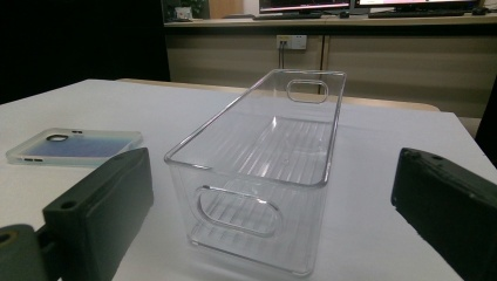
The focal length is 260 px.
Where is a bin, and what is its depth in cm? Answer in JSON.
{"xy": [266, 160], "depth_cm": 28.6}
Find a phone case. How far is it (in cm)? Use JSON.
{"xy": [73, 146], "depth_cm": 33.7}
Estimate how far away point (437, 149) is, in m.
0.295
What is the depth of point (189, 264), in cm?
17.7
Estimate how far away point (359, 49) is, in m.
1.380
